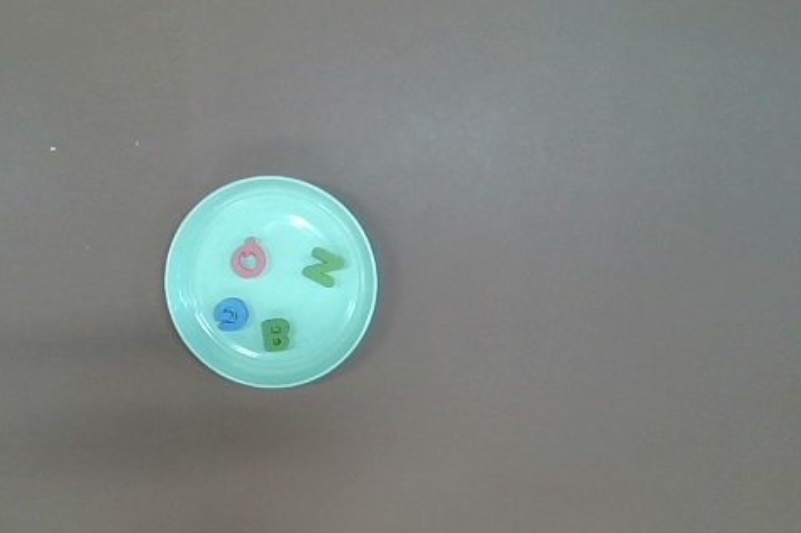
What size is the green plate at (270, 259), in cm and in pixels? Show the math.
Actual span: about 20.0 cm
Edges: (165, 281), (376, 281)
Apparent span = 376 - 165 = 211 px
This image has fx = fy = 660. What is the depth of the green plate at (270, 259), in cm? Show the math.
Depth = focal length * actual span / apparent span = 660 * 20.0 / 211 = 62.6 cm
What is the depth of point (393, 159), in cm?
61.3
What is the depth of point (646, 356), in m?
0.635
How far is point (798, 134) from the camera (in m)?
0.594
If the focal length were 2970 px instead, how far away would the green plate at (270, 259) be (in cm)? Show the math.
Depth = focal length * actual span / apparent span = 2970 * 20.0 / 211 = 281.5 cm
